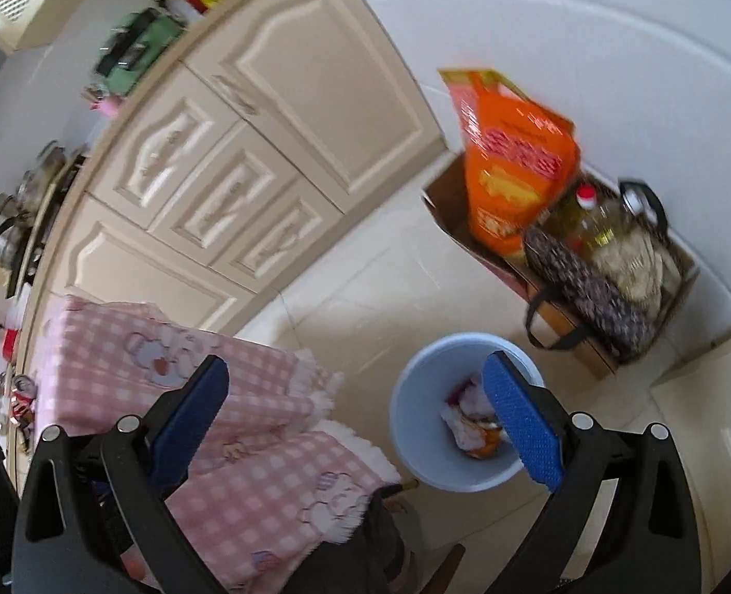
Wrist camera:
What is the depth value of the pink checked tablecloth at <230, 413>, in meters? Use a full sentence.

The pink checked tablecloth at <230, 413> has a depth from the camera of 0.296 meters.

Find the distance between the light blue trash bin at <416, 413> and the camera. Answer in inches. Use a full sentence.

The light blue trash bin at <416, 413> appears at a camera distance of 21.5 inches.

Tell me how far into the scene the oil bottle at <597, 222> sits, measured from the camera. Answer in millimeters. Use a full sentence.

The camera is separated from the oil bottle at <597, 222> by 406 millimeters.

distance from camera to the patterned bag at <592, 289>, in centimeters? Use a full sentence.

Seen from the camera, the patterned bag at <592, 289> lies at a depth of 37.2 centimeters.

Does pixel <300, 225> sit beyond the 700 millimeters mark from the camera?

Yes.

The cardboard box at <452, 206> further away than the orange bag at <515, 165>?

Yes.

